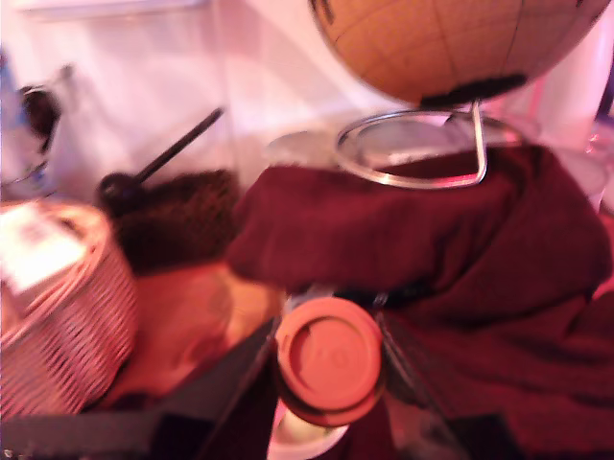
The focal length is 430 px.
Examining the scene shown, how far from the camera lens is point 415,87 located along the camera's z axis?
1.095 feet

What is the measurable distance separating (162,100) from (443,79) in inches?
12.36

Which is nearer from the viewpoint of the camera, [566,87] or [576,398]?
[576,398]

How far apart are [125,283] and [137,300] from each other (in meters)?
0.094

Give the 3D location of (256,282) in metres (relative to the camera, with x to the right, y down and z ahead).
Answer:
(-0.046, 0.042, 0.375)

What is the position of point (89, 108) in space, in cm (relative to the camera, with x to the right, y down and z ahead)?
(-23.7, -13.5, 46.8)

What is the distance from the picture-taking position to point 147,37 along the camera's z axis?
0.448m

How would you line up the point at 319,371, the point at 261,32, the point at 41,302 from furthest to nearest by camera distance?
the point at 261,32, the point at 41,302, the point at 319,371

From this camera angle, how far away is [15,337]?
26.7 cm

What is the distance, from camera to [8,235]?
342 mm

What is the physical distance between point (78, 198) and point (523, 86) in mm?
477

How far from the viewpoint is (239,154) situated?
0.543 m

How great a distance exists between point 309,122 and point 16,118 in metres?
0.311

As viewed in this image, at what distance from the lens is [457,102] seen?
0.347 metres

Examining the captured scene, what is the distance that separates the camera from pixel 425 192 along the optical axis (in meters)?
0.362

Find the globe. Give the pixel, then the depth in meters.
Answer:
(450, 43), 0.287 meters

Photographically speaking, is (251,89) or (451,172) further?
(251,89)

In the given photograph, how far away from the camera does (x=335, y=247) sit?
33.2 cm

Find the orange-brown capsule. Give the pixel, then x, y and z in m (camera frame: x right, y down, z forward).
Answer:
(329, 360), at (0.005, 0.032, 0.110)
